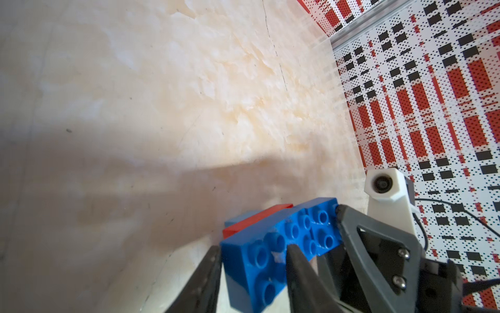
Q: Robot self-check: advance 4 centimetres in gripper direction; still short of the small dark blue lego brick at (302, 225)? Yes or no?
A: No.
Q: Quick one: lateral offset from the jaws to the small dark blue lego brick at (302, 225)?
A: 1.3 inches right.
